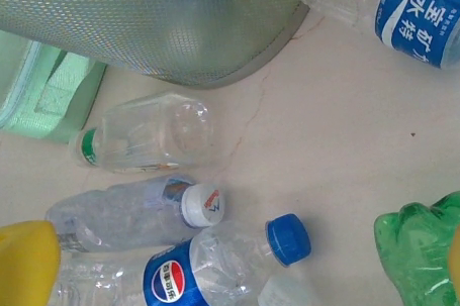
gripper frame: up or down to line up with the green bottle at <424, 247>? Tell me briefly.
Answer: Move down.
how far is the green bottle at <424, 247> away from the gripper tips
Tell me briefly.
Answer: 13.5 centimetres, roughly.
